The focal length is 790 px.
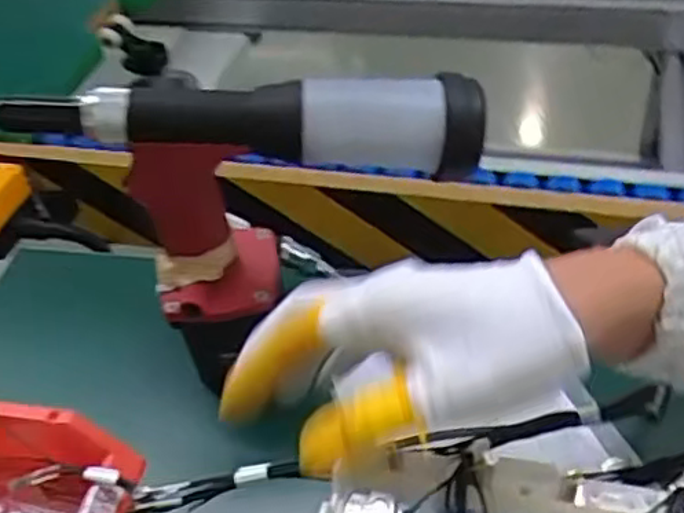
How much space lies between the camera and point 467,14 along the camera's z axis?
3.575ft

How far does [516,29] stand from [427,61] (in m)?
0.15

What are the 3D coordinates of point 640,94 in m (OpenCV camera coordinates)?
(0.461, -0.251, 1.199)

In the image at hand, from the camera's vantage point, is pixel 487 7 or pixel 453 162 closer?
pixel 453 162

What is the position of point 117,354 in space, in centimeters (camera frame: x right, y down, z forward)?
(-22.4, 9.7, 79.8)

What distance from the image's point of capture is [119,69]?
106.0 cm

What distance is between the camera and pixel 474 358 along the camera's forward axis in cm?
30.4

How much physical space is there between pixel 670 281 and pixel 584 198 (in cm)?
37.8

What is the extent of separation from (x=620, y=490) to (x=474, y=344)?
0.369 feet

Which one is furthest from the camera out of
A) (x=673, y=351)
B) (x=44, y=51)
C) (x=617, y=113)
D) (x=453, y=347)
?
(x=617, y=113)

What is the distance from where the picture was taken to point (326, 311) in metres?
0.34

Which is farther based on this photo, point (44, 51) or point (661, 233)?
point (44, 51)

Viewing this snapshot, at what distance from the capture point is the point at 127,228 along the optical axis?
0.86 m

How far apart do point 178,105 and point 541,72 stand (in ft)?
2.84

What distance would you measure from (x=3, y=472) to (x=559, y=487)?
402 millimetres

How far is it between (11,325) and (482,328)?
577 mm

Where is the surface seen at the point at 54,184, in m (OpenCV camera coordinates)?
(-0.302, -0.076, 0.836)

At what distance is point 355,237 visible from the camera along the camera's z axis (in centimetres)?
75.4

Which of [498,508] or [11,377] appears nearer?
[498,508]

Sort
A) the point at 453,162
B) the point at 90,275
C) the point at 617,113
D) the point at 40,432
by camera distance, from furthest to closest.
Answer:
the point at 617,113 → the point at 90,275 → the point at 40,432 → the point at 453,162

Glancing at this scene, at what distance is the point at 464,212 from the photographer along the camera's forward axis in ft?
2.28

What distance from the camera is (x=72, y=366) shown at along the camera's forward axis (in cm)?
79.0

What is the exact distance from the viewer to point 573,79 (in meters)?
1.21
